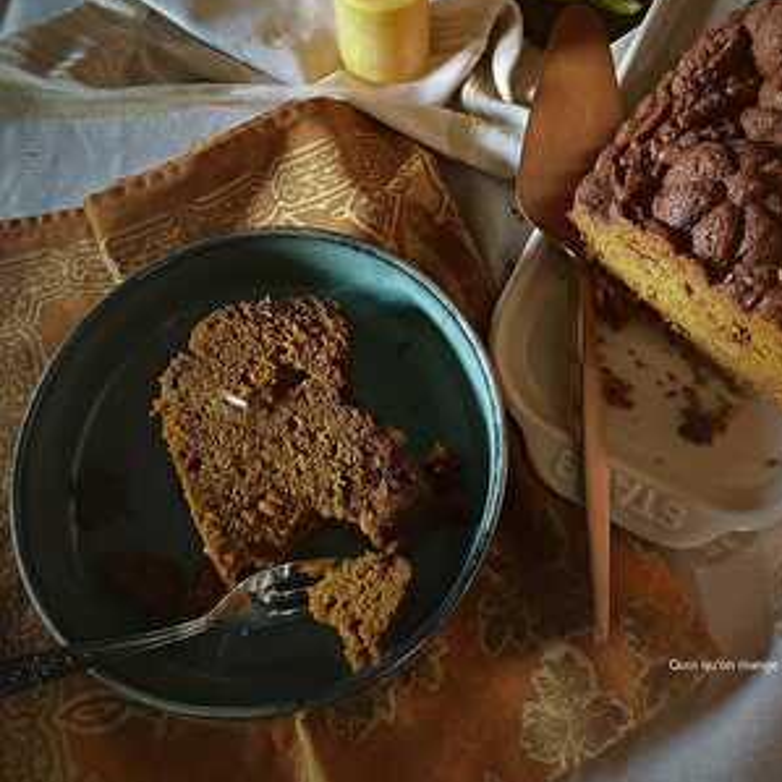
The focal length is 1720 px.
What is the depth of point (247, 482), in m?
0.71
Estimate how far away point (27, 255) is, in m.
0.79
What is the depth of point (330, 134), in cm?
81.5
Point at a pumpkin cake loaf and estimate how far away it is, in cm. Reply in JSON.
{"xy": [772, 192], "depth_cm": 73.1}
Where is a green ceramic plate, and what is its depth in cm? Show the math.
Location: (147, 519)
Endpoints: (37, 608), (461, 320)
Apparent size = sqrt((461 - 37)**2 + (608 - 320)**2) = 513 px
Real size ~ 21.7 cm
Distance = focal length * real size / apparent size = 1720 * 21.7 / 513 = 72.8 cm
